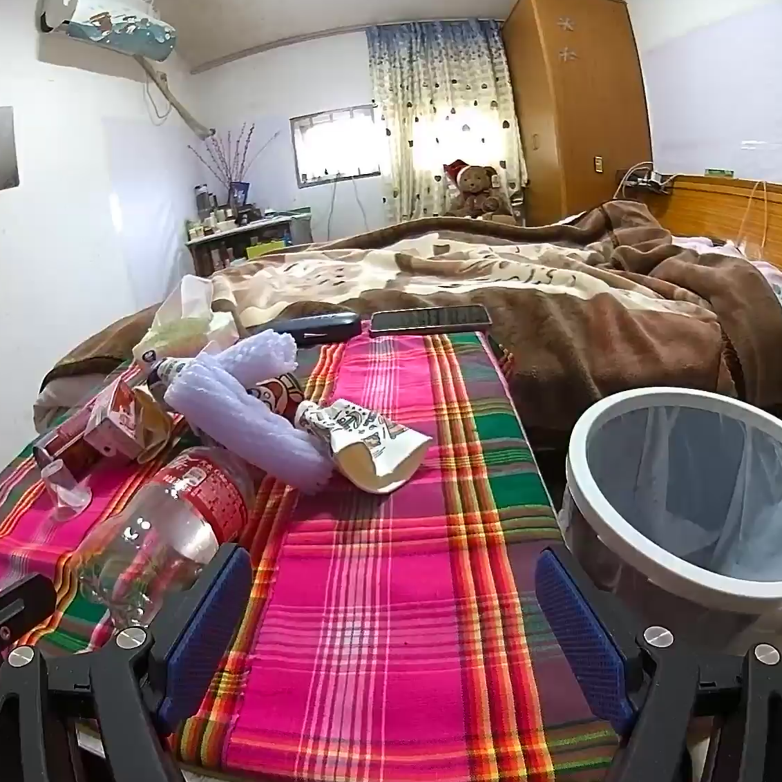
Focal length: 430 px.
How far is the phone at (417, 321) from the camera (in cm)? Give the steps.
True span: about 15.7 cm
Opposite edges: (370, 324), (489, 317)
Apparent span = sqrt((489 - 370)^2 + (324 - 317)^2) = 119 px
Distance = focal length * true span / apparent span = 430 * 15.7 / 119 = 56.7 cm
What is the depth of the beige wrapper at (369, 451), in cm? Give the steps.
True span: about 8.8 cm
Opposite edges: (295, 416), (413, 472)
Apparent span = sqrt((413 - 295)^2 + (472 - 416)^2) = 131 px
Distance = focal length * true span / apparent span = 430 * 8.8 / 131 = 28.9 cm
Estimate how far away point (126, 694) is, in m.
0.06
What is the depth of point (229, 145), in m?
2.22
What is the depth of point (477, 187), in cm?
225.4
